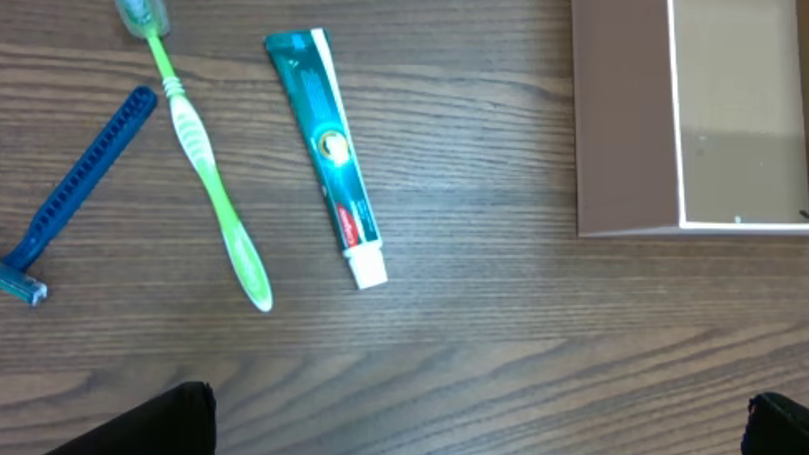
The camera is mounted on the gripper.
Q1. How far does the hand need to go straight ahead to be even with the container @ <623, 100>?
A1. 206 mm

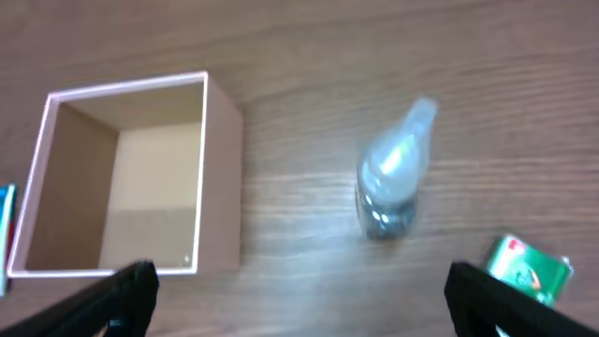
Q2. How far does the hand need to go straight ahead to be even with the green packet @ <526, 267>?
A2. 138 mm

